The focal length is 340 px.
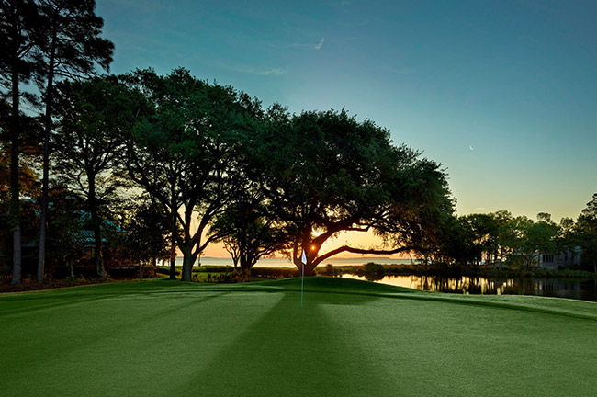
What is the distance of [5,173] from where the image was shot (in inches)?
992

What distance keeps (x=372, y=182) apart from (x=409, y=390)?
18631 mm

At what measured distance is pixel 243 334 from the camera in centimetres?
559

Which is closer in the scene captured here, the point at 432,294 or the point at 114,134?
the point at 432,294

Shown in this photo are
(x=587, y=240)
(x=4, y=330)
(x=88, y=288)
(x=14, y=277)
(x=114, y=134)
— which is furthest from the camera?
(x=587, y=240)

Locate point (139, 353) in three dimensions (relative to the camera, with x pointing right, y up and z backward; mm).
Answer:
(-2141, -2080, -4625)

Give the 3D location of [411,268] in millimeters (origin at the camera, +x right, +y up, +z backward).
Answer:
(19598, -12140, -59469)

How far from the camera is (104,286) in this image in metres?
16.7

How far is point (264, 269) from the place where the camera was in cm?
4959

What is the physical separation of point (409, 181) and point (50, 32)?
23055 millimetres

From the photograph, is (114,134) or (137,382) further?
(114,134)

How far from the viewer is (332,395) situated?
10.9 feet

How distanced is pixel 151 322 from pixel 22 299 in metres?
7.29

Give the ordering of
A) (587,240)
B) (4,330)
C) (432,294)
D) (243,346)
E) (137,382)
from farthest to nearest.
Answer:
(587,240)
(432,294)
(4,330)
(243,346)
(137,382)

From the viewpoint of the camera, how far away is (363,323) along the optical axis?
6.49 m

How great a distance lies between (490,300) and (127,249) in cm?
3038

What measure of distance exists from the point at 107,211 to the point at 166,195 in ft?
23.0

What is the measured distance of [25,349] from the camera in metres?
4.84

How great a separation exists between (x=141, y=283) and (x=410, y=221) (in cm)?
1646

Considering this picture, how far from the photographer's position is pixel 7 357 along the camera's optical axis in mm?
4547

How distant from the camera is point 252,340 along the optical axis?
5195mm

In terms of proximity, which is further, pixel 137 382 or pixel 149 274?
pixel 149 274

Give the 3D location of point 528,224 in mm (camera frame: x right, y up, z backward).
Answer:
(47543, -5409, -71125)
